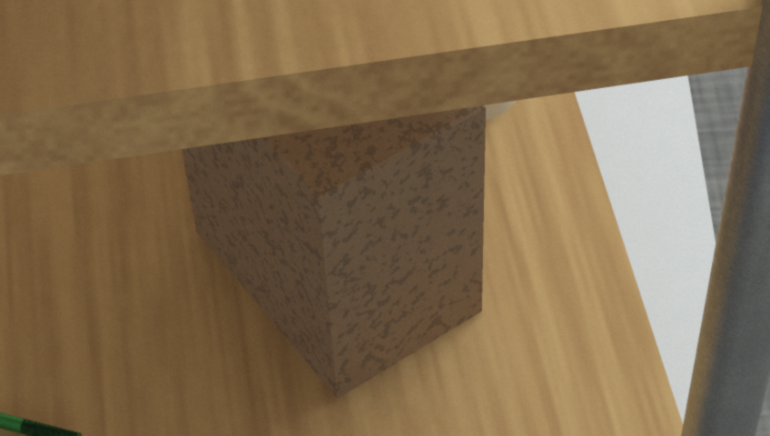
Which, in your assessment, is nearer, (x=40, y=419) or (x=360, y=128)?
(x=360, y=128)

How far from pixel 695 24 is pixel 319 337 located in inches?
7.95

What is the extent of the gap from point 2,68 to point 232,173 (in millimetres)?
169

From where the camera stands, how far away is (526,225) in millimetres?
600

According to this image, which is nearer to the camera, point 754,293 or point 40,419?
point 754,293

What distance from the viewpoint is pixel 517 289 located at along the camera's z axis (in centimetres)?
58.4

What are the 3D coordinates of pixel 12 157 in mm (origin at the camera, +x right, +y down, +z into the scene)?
(-78, -13, 373)

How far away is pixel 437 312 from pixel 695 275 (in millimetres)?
101

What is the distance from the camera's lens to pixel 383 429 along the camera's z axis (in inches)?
21.69

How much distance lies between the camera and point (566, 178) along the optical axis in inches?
24.14

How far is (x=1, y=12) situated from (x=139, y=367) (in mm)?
208

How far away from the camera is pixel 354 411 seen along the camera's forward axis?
1.822 feet

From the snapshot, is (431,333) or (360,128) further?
(431,333)

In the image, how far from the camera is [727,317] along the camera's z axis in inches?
17.74

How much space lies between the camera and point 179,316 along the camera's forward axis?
581 millimetres

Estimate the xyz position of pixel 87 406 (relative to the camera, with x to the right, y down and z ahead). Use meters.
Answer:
(-0.093, 0.059, 0.560)

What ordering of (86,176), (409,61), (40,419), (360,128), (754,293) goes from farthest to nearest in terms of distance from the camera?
(86,176) > (40,419) > (360,128) > (754,293) > (409,61)

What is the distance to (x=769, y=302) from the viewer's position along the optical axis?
1.453 ft

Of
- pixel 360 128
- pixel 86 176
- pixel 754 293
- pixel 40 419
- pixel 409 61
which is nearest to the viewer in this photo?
pixel 409 61

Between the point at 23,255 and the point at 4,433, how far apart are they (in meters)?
0.071

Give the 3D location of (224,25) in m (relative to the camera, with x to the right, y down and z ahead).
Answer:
(-0.034, -0.041, 0.377)

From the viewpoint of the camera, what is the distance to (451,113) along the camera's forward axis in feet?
1.644

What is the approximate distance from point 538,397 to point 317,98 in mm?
209
